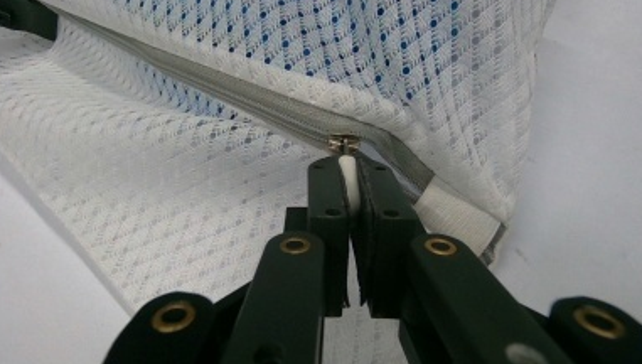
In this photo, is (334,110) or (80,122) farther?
(80,122)

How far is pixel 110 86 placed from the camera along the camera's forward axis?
0.167 meters

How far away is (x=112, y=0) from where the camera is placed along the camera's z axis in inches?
5.90

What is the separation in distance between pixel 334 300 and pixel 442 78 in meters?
0.063

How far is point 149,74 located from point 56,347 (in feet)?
0.356

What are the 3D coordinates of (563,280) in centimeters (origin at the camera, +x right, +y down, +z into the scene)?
(8.0, 3.2, 12.2)

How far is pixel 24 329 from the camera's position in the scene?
0.129 metres

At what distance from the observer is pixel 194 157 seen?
130 mm

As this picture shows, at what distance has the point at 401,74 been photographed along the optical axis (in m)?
0.097

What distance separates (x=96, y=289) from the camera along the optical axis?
132 mm

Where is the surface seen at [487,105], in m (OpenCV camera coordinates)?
(0.044, -0.020, 0.098)

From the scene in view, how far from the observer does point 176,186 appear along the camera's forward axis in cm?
13.0

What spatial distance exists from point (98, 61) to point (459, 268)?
7.31 inches

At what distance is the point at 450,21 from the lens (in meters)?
0.093

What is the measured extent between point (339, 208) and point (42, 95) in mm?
164

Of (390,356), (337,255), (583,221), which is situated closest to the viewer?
(337,255)

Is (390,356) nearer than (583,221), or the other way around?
(390,356)

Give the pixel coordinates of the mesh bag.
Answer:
(312, 49)
